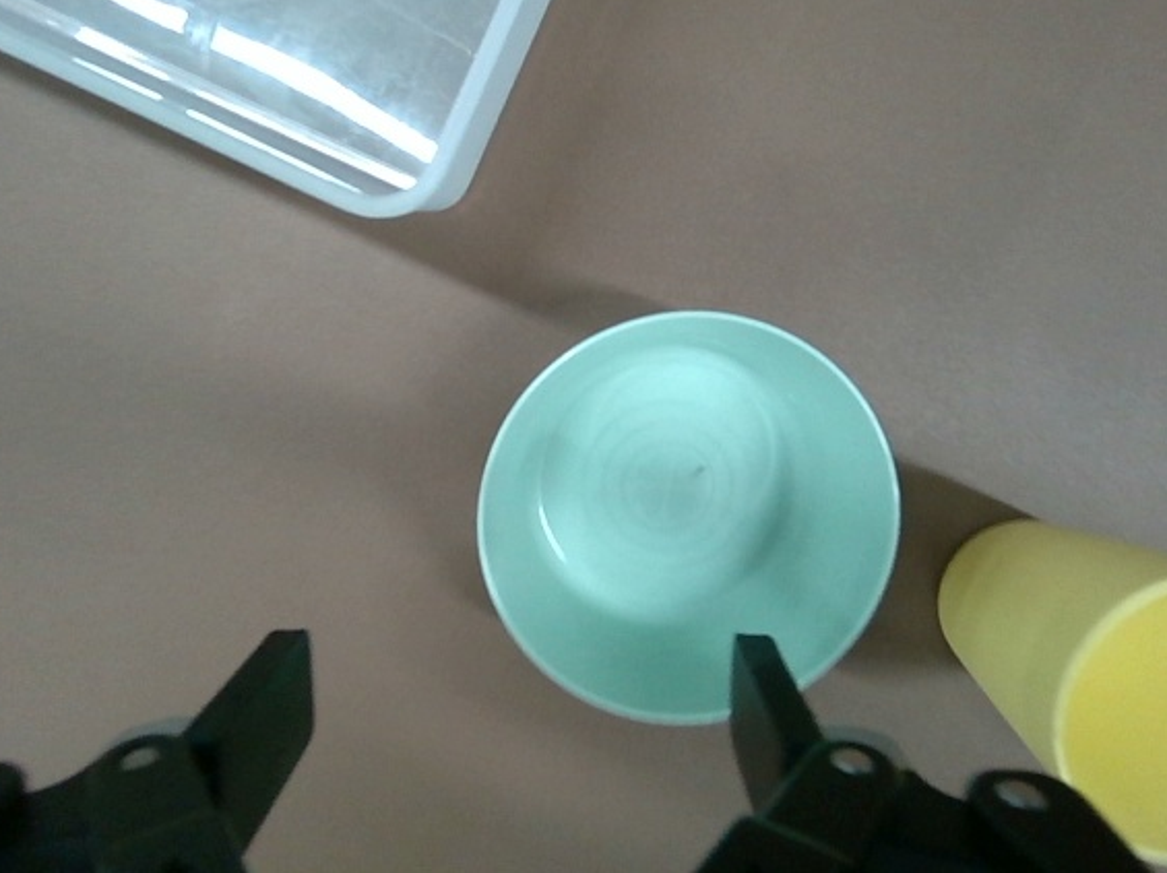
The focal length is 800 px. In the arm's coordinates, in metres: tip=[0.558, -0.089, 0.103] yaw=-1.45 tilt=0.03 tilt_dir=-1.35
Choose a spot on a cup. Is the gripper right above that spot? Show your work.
Cup: pixel (1089, 636)
Spot straight below the gripper: (528, 564)
Offset right in the image ≈ 0.144 m
Offset up in the image ≈ -0.006 m
Image right, in the arm's axes = (cos(yaw), sin(yaw)) = (cos(-1.45), sin(-1.45)) = (0.121, -0.993)
Image up, in the arm's axes = (-sin(yaw), cos(yaw)) = (0.993, 0.121)
Move = offset right × image right + offset up × image up = 0.144 × (0.121, -0.993) + (-0.006) × (0.993, 0.121) = (0.011, -0.144) m
New position = tip + move = (0.558, -0.089) + (0.011, -0.144) = (0.569, -0.233) m
Length of the move = √(0.011² + (-0.144)²) = 0.144 m
Lined up (within 0.02 m)? 0.144 ≥ 0.02, so no
